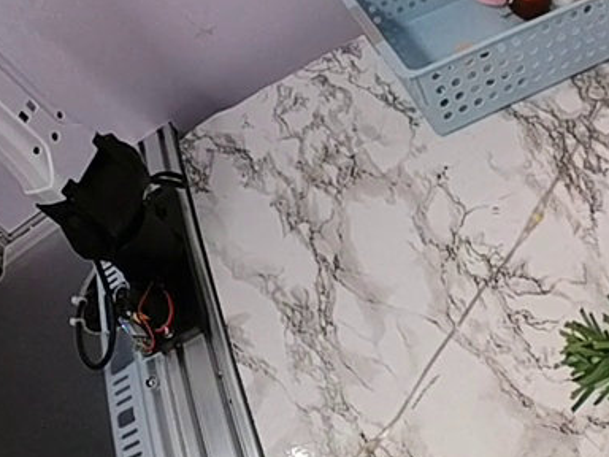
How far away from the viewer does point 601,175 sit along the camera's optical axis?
15.13 inches

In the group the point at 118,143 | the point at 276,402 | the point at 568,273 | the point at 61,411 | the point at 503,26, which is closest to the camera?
the point at 568,273

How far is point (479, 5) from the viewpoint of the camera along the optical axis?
22.07 inches

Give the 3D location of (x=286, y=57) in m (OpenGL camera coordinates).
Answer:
(-0.023, 0.213, -0.661)

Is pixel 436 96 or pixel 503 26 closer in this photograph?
pixel 436 96

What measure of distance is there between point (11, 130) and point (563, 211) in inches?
16.20

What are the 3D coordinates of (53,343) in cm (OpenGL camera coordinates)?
(-26.4, -11.9, -52.4)

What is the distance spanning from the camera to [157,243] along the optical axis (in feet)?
1.59

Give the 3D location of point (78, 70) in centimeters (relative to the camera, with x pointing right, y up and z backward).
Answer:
(-26.3, 18.5, -58.3)

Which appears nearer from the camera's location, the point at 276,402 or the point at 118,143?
the point at 276,402

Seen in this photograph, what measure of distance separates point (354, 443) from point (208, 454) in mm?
115

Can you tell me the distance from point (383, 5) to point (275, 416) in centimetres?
44.3

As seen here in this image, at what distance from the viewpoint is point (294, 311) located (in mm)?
428

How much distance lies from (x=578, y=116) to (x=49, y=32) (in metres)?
0.55

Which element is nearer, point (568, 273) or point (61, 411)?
point (568, 273)

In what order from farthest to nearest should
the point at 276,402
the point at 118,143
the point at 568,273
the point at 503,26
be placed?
the point at 503,26
the point at 118,143
the point at 276,402
the point at 568,273

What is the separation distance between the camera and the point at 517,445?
0.30 metres

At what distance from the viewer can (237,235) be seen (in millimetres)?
504

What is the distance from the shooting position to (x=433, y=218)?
16.82 inches

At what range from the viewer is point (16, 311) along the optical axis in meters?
0.58

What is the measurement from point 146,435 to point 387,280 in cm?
23.3

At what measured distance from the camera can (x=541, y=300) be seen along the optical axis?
0.35 metres

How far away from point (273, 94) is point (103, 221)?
0.28 metres
